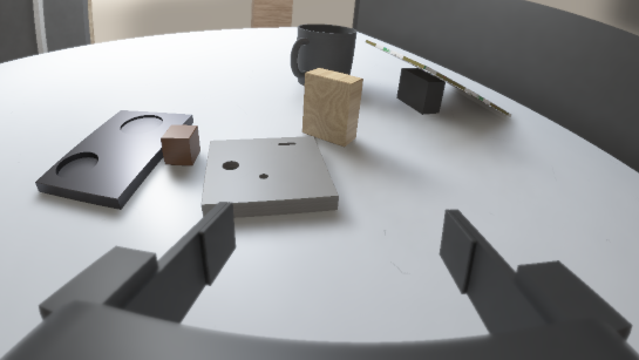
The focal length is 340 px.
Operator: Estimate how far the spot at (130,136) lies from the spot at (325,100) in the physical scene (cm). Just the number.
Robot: 19.8
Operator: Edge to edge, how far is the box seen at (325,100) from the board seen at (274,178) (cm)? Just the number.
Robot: 2.0
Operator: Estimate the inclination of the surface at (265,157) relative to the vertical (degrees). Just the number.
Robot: 90
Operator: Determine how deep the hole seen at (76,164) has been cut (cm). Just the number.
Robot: 0.6
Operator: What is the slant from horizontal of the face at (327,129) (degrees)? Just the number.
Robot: 90
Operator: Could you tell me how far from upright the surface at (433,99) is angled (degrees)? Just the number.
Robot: 0
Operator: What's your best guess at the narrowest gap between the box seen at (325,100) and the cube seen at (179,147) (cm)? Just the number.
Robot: 10.6
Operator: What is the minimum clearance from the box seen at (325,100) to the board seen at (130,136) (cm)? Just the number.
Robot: 12.3
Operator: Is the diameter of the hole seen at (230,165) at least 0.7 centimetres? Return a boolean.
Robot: true
